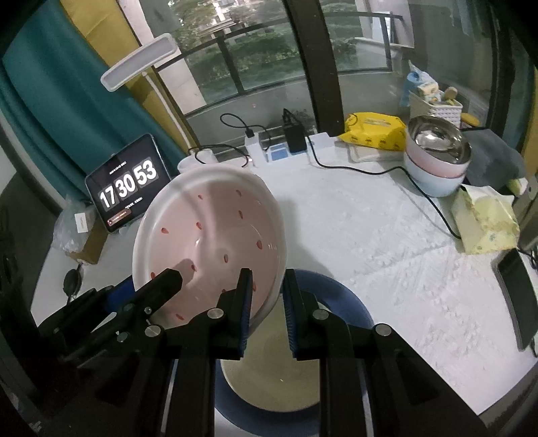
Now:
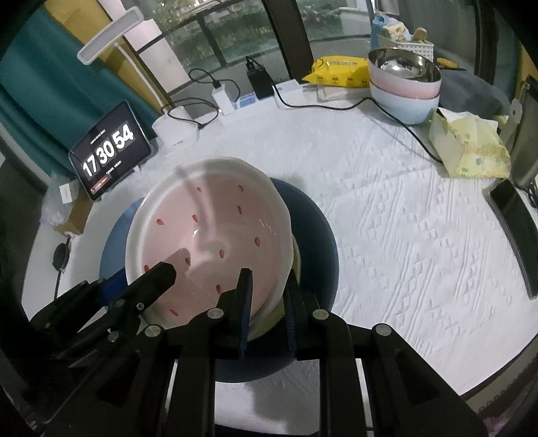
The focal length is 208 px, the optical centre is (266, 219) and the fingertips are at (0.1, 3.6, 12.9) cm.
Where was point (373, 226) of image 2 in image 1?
[398, 302]
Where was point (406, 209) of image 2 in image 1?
[426, 287]
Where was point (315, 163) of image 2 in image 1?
[349, 236]
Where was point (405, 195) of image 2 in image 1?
[426, 272]
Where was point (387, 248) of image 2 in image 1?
[407, 322]
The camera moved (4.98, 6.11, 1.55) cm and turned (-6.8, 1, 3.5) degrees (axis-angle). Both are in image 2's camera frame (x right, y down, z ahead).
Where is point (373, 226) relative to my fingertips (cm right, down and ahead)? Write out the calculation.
In image 1: (398, 302)
Lens distortion: too large to triangulate
Estimated depth ≈ 20.1 cm
Right of the camera ≈ 11.5 cm
Down from the camera ≈ 0.7 cm
From the fingertips = (right, down, depth) - fingertips = (11.5, 0.7, 20.1) - (0.1, 3.6, 12.9) = (11.4, -2.9, 7.2) cm
If I closed now, would that point be between the fingertips? no
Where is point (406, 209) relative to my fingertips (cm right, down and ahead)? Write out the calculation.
In image 1: (426, 287)
Lens distortion: too large to triangulate
Estimated depth ≈ 19.4 cm
Right of the camera ≈ 15.7 cm
Down from the camera ≈ -1.1 cm
From the fingertips = (right, down, depth) - fingertips = (15.7, -1.1, 19.4) - (0.1, 3.6, 12.9) = (15.6, -4.7, 6.5) cm
If I closed now, would that point be between the fingertips? no
